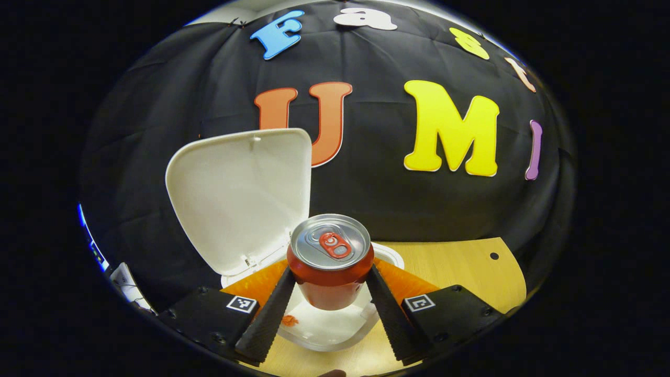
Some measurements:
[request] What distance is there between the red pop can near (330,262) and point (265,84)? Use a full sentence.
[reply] The red pop can near (330,262) and point (265,84) are 0.60 m apart.
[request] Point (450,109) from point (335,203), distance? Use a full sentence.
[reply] Point (450,109) and point (335,203) sit about 0.48 m from each other.
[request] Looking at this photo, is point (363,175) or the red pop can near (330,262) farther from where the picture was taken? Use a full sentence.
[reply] Ranking point (363,175) and the red pop can near (330,262) by depth, the farther comes out as point (363,175).
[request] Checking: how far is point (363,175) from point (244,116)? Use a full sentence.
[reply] The distance of point (363,175) from point (244,116) is about 0.45 m.
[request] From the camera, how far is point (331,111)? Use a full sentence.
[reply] The photo places point (331,111) at a depth of 0.42 m.
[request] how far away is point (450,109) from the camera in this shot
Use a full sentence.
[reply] From the viewpoint of this photo, point (450,109) is 0.33 m away.
